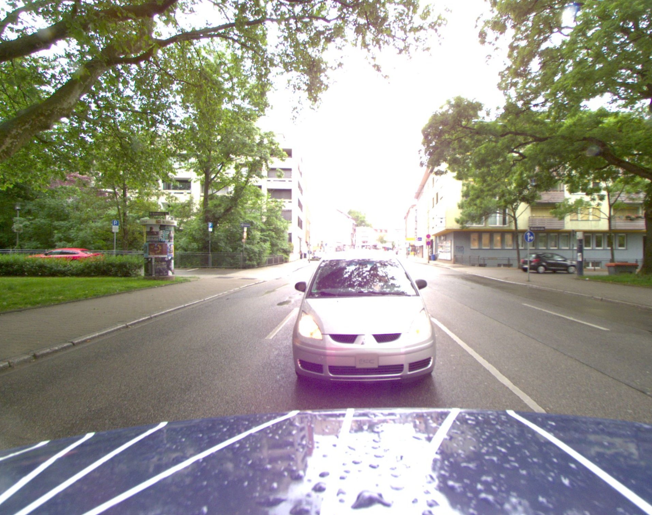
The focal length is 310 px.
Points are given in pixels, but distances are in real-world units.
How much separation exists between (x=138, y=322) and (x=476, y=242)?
110 feet

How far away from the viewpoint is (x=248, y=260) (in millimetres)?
24781

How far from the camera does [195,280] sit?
1671 cm

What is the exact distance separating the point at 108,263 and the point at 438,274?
63.6 feet

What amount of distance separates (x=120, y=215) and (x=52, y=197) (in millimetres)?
7011

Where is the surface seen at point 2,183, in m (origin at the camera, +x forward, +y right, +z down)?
(17.21, -16.21, -3.75)

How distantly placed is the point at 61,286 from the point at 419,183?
61740 millimetres

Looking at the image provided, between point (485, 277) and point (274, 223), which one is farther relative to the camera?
point (274, 223)

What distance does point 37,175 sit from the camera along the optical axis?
1717 centimetres

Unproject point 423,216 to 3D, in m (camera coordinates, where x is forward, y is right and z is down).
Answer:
(64.13, 20.93, -8.65)

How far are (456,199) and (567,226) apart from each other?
1262 centimetres

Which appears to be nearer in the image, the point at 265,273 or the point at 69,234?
the point at 265,273

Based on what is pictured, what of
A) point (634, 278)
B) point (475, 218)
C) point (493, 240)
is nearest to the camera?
point (634, 278)

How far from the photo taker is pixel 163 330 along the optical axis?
23.6 feet

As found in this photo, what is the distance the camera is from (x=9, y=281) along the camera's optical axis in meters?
14.9

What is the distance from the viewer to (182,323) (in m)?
7.89

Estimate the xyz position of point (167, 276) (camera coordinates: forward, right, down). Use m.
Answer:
(14.87, -7.08, 0.84)

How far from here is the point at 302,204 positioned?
57.8 m

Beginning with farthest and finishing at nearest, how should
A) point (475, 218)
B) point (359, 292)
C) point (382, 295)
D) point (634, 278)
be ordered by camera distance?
point (475, 218) > point (634, 278) > point (359, 292) > point (382, 295)

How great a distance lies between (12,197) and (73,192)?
513 cm

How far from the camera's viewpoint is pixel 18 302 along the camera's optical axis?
29.2ft

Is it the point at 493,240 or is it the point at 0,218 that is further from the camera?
the point at 493,240

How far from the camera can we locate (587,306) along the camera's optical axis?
906 centimetres
